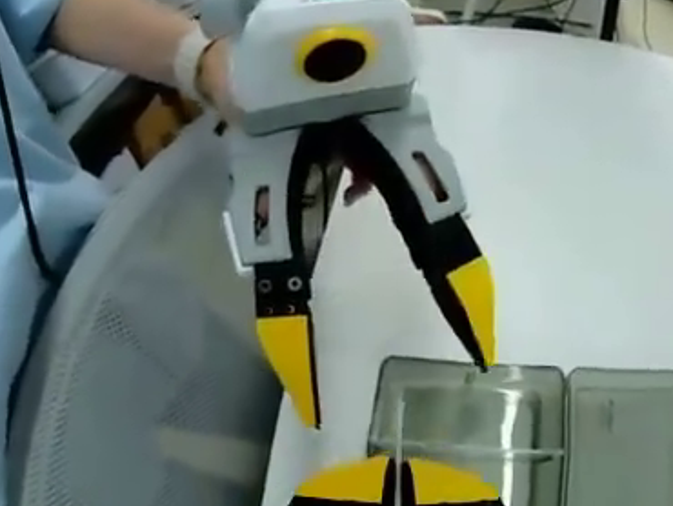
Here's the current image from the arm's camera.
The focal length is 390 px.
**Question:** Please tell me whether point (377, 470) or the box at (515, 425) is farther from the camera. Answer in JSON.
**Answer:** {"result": "box at (515, 425)"}

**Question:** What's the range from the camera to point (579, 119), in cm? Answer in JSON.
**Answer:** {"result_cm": 38.3}

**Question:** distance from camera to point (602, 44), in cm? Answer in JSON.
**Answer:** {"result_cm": 49.4}

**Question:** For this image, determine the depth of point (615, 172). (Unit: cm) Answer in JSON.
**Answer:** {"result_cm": 32.4}

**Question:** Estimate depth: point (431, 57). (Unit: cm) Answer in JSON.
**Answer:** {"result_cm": 52.6}

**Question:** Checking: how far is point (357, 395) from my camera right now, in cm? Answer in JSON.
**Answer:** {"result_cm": 26.5}

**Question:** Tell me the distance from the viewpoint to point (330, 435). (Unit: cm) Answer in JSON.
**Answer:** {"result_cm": 25.1}

